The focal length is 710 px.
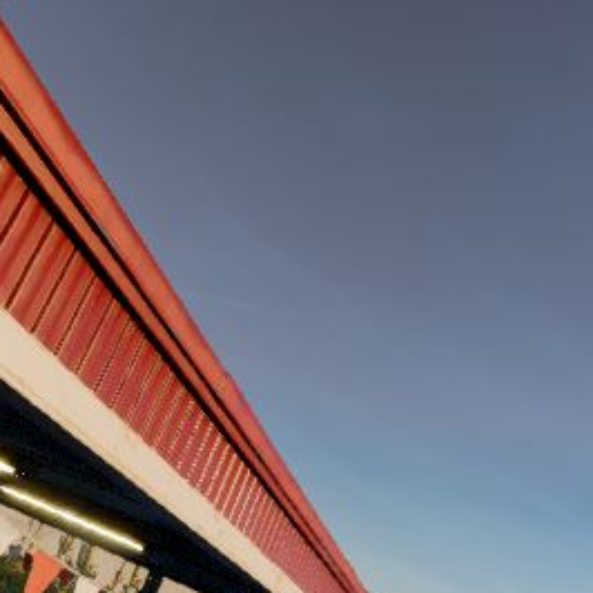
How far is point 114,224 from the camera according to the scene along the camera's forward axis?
8.84ft

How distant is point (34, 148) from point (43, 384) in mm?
877

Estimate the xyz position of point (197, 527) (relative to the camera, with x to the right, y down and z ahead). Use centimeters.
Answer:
(-61, 141, 419)

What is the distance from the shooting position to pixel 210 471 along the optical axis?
4.27 meters

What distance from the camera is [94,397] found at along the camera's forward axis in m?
2.91

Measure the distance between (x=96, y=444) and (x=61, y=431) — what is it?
0.21m

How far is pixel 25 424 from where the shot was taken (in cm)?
481

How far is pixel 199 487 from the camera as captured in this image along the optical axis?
4158 mm

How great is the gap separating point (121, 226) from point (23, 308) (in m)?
0.53

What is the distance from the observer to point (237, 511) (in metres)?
4.83

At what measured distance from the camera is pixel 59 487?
855 centimetres

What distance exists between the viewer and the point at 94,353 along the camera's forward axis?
289 cm

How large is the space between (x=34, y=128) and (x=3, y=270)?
478 mm

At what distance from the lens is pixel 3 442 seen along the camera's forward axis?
16.1 feet

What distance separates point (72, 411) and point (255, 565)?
10.2ft

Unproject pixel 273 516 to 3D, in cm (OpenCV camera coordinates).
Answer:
(-20, 175, 558)

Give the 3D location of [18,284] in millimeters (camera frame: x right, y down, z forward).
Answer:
(-976, -48, 2388)

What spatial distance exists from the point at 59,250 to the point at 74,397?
2.03 ft
